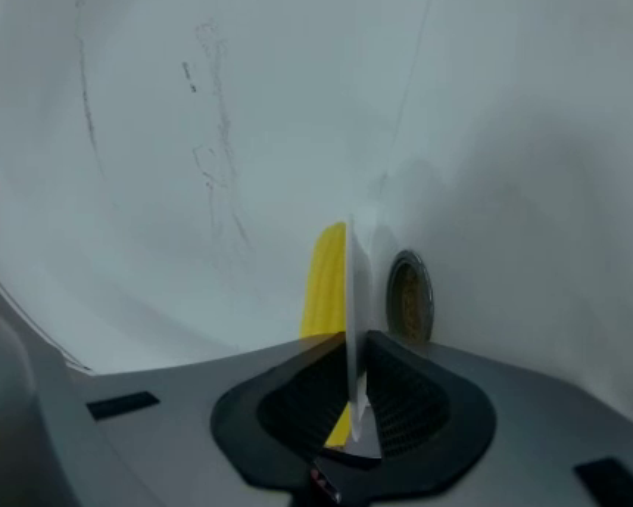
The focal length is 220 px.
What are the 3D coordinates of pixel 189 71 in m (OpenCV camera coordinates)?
(-0.109, -0.138, 0.136)

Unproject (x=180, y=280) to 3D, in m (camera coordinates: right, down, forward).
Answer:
(-0.199, 0.043, 0.313)

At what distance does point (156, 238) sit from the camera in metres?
0.26

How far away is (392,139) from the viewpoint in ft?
0.54

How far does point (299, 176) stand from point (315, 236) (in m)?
0.07

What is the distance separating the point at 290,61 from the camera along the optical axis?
0.427ft

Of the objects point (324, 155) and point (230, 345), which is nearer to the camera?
point (324, 155)

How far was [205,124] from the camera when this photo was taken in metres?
0.17

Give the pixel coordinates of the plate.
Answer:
(355, 276)

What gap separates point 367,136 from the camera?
16.6 cm

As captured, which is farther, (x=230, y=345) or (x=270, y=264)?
(x=230, y=345)

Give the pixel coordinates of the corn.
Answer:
[326,279]

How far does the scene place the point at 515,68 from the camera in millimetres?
42

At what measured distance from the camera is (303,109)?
0.15 m

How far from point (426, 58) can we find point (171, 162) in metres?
0.23

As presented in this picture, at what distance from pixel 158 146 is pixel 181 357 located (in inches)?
21.52

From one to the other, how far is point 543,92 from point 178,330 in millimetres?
567

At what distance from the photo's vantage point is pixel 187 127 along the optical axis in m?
0.17

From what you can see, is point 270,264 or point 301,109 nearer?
point 301,109
